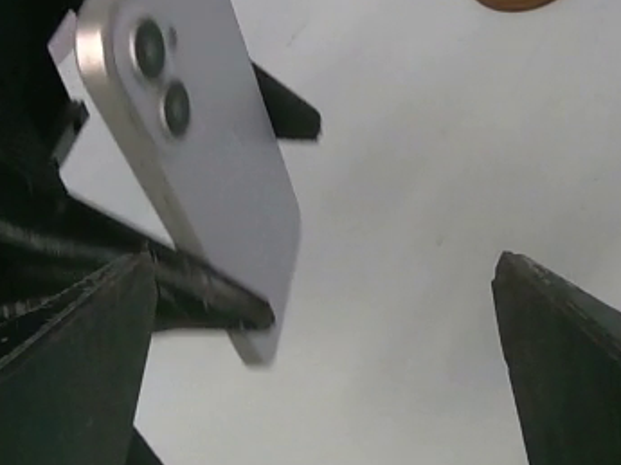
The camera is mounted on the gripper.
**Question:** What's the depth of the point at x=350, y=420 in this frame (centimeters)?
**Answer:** 44.3

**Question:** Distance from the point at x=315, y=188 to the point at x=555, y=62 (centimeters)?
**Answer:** 19.2

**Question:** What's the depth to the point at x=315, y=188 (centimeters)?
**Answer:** 52.7

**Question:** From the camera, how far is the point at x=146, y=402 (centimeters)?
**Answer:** 52.0

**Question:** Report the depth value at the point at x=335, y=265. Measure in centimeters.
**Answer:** 49.2

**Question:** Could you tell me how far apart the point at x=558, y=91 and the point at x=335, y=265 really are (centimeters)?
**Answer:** 19.3

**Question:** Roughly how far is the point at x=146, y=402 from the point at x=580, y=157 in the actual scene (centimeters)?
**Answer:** 34.5

